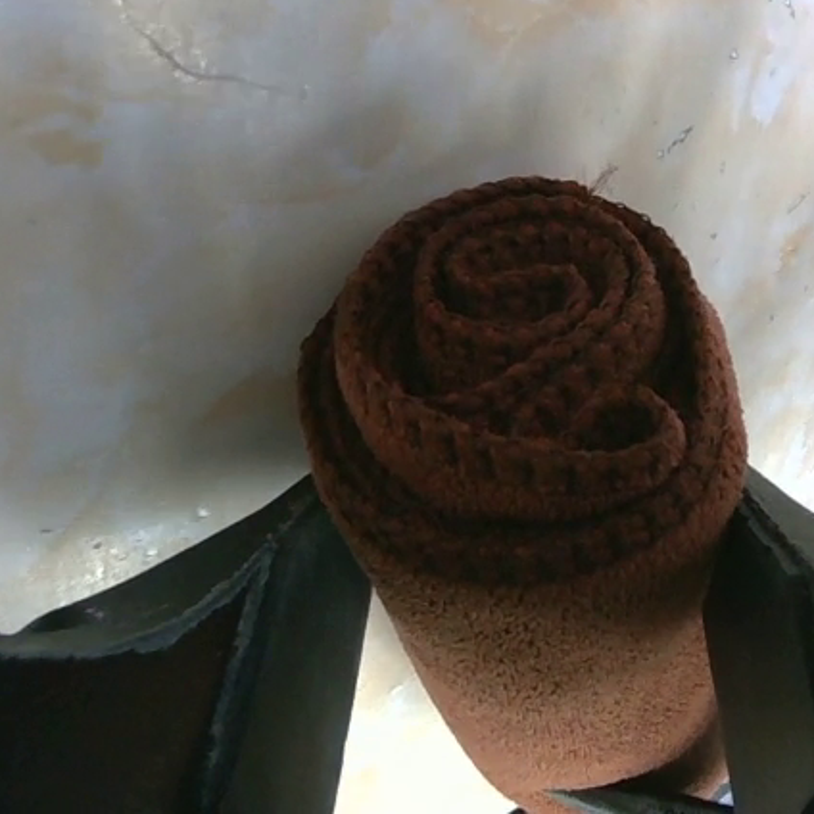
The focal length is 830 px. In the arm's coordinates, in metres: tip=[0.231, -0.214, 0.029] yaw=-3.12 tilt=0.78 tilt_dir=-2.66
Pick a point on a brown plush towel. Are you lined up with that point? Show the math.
Brown plush towel: pixel (521, 392)
Where the gripper would land if lowered straight down: (458, 407)
Offset right in the picture ≈ -0.023 m, after correcting for the viewing angle (in raw pixels, the point is right of the landing spot)
Offset up in the picture ≈ 0.038 m
Picture right, in the arm's axes = (cos(yaw), sin(yaw)) = (cos(-3.12), sin(-3.12)) = (-1.000, -0.022)
Picture up, in the arm's axes = (-sin(yaw), cos(yaw)) = (0.022, -1.000)
Move = offset right × picture right + offset up × picture up = -0.023 × (-1.000, -0.022) + 0.038 × (0.022, -1.000) = (0.024, -0.037) m
Target = tip + move = (0.231, -0.214) + (0.024, -0.037) = (0.255, -0.251) m
Distance to move = √(0.024² + (-0.037)²) = 0.044 m
Lined up (within 0.02 m)? 0.044 ≥ 0.02, so no
